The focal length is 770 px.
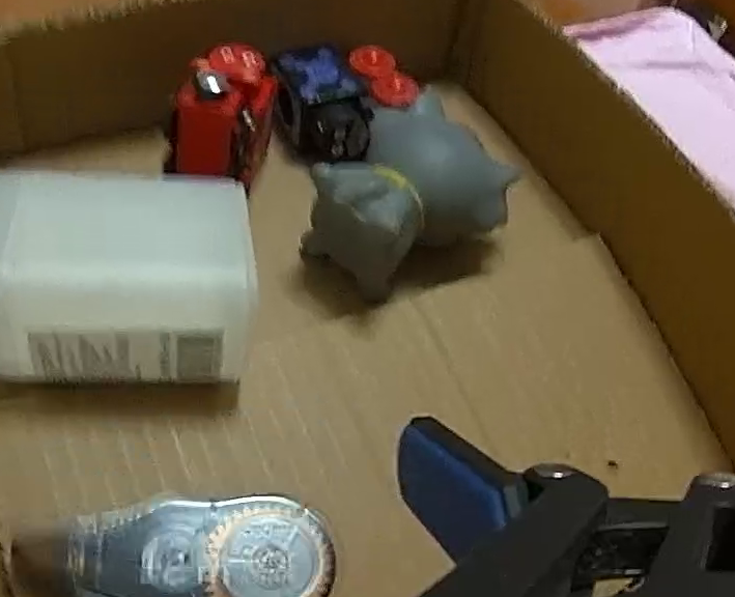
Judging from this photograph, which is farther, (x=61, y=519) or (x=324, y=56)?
(x=324, y=56)

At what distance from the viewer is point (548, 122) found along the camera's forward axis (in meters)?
0.316

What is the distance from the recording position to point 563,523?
0.090 m

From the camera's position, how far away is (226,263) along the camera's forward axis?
0.210m

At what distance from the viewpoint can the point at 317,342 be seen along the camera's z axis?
0.822 feet

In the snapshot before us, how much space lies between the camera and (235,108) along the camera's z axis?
247mm

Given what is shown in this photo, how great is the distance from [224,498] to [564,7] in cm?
38.7

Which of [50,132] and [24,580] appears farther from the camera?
[50,132]

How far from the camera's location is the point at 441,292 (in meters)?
0.274

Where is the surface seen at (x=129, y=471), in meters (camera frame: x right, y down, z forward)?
(-0.066, 0.050, 0.208)

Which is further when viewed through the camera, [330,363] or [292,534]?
[330,363]

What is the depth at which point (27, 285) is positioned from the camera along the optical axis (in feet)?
0.620

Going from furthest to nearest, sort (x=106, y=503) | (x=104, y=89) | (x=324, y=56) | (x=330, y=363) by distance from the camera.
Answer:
(x=324, y=56), (x=104, y=89), (x=330, y=363), (x=106, y=503)

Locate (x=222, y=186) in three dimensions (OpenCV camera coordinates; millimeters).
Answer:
(-44, -34, 232)

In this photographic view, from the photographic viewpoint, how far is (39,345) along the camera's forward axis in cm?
19.5

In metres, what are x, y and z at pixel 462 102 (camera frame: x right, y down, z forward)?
(0.047, -0.090, 0.354)

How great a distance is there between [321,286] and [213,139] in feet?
0.207

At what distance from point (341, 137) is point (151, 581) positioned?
17.9 cm

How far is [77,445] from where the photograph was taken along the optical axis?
0.683 feet

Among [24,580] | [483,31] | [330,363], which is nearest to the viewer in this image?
[24,580]

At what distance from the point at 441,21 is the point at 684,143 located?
0.154m

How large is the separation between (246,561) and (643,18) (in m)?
0.426

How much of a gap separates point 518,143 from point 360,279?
12.2cm
